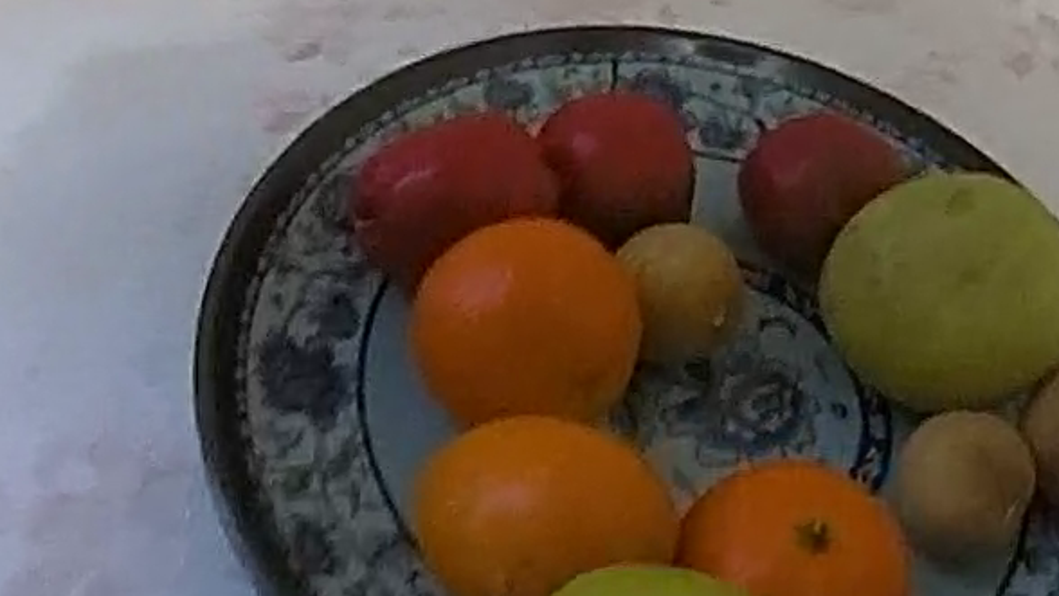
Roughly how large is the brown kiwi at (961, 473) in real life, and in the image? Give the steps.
Real size ≈ 2.5 cm
Opposite edges: (961, 411), (961, 562)
Size in pixels = 562 − 411 = 151 px
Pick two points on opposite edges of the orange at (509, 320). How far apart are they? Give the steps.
Real size ≈ 3.5 cm
Opposite edges: (410, 326), (641, 313)
Size in pixels = √((641 − 410)² + (326 − 313)²) = 231 px
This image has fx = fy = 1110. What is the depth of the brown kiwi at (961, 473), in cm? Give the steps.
Depth = focal length × real size ÷ size in pixels = 1110 × 2.5 ÷ 151 = 18.4 cm
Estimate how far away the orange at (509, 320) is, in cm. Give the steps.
Depth = focal length × real size ÷ size in pixels = 1110 × 3.5 ÷ 231 = 16.8 cm
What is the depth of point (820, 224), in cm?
20.3
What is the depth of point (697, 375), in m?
0.200
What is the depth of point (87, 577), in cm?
15.7
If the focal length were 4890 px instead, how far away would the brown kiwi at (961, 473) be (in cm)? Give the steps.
Depth = focal length × real size ÷ size in pixels = 4890 × 2.5 ÷ 151 = 81.0 cm
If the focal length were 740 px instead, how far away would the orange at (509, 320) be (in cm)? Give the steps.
Depth = focal length × real size ÷ size in pixels = 740 × 3.5 ÷ 231 = 11.2 cm
